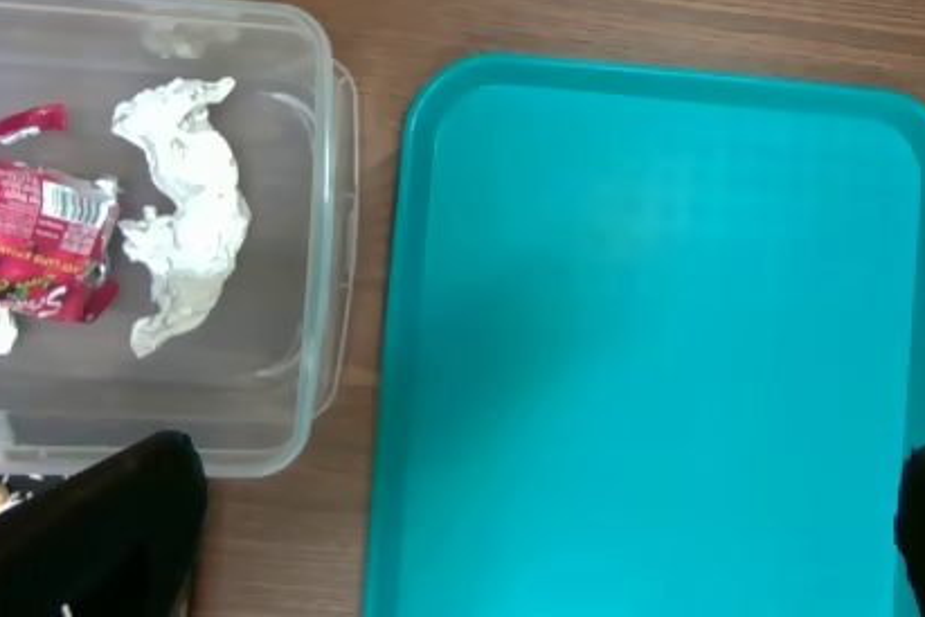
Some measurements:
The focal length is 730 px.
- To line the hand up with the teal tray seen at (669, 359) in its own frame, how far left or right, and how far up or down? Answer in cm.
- Right: 6.3 centimeters and down: 17.4 centimeters.
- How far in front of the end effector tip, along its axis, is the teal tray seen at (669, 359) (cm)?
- Approximately 25.3 centimeters.
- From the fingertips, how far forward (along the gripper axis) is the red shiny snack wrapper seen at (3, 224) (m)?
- Approximately 0.239 meters.
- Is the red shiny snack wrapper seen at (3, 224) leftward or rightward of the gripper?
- Left.
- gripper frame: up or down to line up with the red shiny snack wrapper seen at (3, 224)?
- Down.
